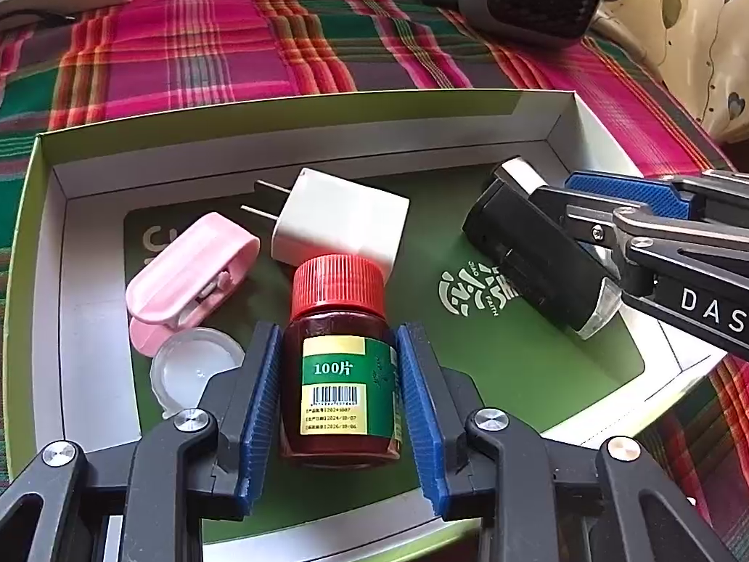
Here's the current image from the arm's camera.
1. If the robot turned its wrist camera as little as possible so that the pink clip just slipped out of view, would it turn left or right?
Right.
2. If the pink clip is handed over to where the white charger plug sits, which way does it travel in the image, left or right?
Right.
